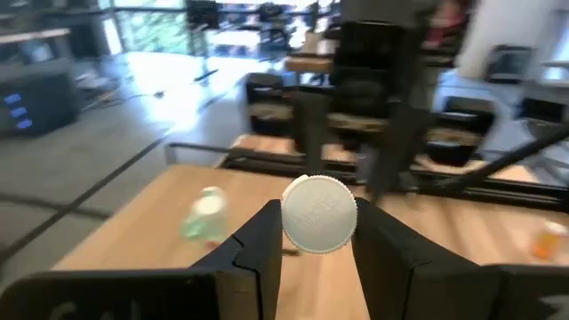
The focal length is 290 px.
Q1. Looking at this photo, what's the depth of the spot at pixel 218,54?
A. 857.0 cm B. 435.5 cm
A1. B.

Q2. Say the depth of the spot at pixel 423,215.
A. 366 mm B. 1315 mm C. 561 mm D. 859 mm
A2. C.

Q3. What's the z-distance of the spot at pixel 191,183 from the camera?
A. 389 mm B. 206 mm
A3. A.

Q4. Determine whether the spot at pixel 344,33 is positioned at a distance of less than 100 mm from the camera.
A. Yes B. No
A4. B.

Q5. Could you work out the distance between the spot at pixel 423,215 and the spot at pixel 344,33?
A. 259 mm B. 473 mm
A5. B.

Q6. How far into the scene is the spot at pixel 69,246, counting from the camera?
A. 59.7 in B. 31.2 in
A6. A.

